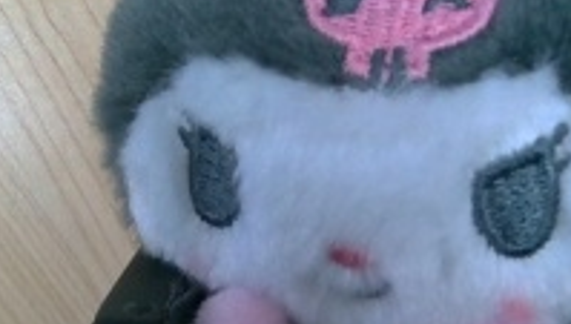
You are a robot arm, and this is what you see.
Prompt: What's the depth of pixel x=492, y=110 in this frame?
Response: 2.5 inches or so.

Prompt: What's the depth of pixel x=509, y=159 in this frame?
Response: 2.5 inches or so.

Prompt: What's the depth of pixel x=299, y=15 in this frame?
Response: 2.6 inches or so.

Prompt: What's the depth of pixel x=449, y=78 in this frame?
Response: 2.5 inches or so.

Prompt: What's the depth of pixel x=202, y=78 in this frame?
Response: 2.7 inches or so.

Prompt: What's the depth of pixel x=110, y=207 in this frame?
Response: 6.3 inches or so.

